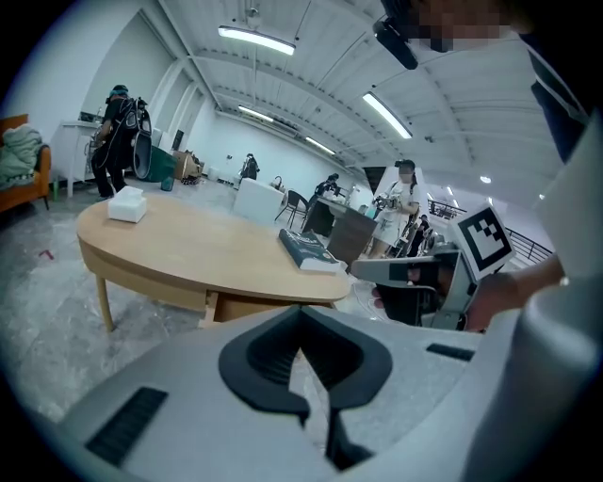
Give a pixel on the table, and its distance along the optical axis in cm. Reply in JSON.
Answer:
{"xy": [188, 248], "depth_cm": 31.9}

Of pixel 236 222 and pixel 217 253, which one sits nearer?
pixel 217 253

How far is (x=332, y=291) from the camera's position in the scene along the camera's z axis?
0.42 meters

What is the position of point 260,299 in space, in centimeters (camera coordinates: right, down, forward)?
(-11.3, 18.5, 40.0)

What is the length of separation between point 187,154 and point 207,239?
3.83 metres

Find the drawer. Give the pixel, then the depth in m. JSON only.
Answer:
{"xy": [247, 308], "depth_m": 0.352}

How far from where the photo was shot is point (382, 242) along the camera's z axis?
62.88 inches

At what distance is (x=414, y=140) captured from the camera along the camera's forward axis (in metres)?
2.27

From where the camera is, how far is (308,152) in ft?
14.65

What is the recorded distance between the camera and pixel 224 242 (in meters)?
0.42

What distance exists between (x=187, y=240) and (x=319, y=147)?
5.17 meters

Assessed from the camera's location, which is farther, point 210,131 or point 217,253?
point 210,131

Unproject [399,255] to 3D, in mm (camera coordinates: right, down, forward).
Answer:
(2424, 424, 3012)

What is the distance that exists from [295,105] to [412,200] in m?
3.84

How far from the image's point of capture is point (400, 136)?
2400 millimetres

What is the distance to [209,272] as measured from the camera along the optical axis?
284 millimetres

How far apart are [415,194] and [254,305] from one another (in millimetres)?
1800

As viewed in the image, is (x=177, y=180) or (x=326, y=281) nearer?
(x=326, y=281)

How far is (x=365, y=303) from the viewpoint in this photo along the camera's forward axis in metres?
1.30
